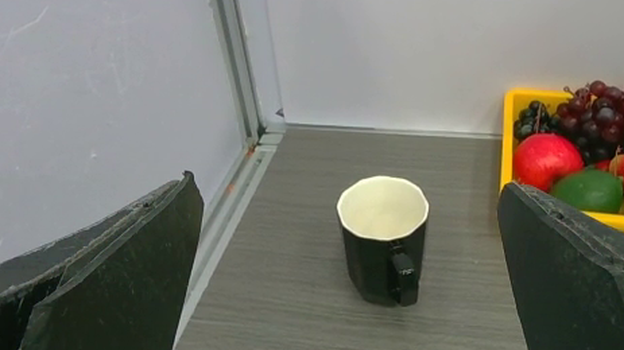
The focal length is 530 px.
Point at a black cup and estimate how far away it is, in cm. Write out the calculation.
Position in the image: (383, 212)
Edge pixels: (382, 177), (382, 303)
Size in pixels = 303 - 177 = 126 px
Physical size ≈ 12.1 cm
Distance from the camera = focal length · physical size / size in pixels = 530 · 12.1 / 126 = 50.9 cm
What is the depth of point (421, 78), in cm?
74.0
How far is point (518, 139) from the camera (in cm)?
68.5
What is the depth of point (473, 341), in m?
0.484
